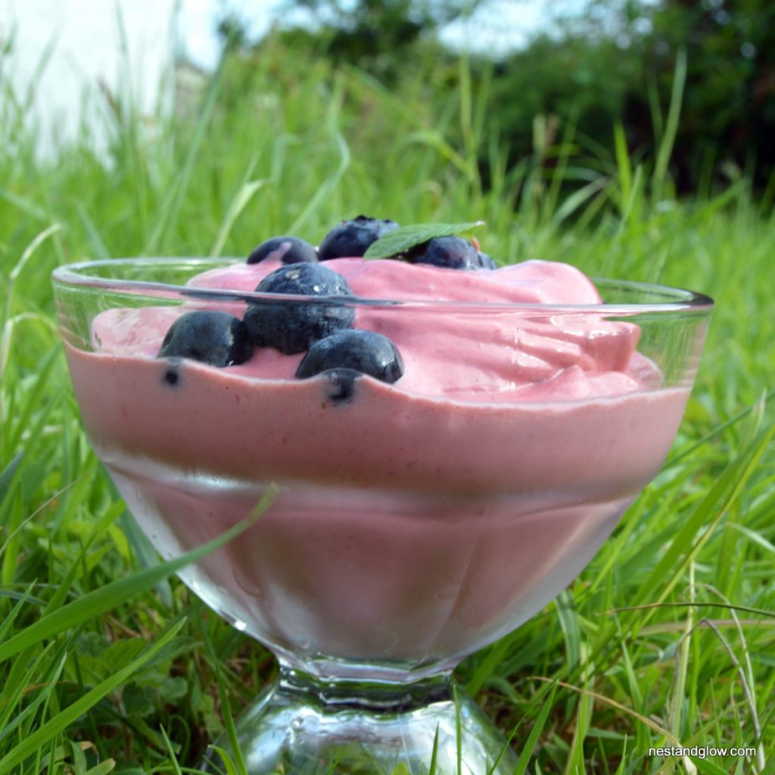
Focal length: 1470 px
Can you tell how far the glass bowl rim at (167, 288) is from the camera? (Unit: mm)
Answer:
224
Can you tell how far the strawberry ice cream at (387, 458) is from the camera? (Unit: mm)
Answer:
218
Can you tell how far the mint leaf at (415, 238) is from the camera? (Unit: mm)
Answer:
257
